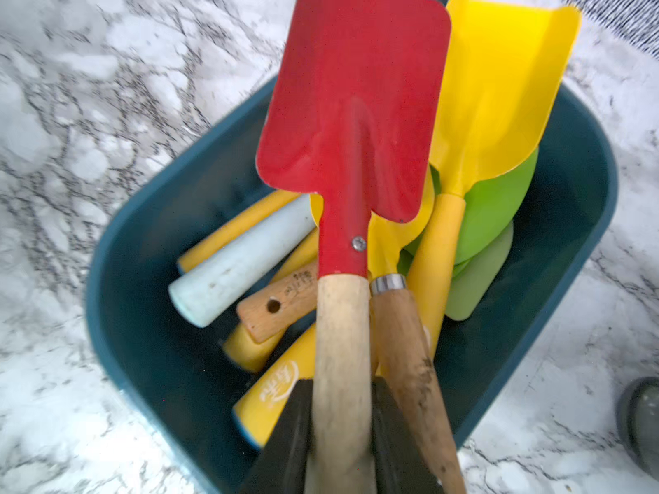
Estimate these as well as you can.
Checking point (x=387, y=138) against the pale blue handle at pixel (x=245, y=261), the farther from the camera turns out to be the pale blue handle at pixel (x=245, y=261).
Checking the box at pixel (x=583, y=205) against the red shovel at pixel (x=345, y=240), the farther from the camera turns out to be the box.
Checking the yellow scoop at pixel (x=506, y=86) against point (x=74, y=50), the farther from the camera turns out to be point (x=74, y=50).
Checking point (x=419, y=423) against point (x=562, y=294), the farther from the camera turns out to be point (x=562, y=294).
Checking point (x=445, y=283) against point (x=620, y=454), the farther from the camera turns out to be point (x=620, y=454).
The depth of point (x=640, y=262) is 20.6cm.
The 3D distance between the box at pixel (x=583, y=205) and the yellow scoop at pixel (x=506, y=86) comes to 7.6cm.
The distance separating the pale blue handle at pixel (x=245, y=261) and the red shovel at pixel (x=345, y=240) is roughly 6.7cm.
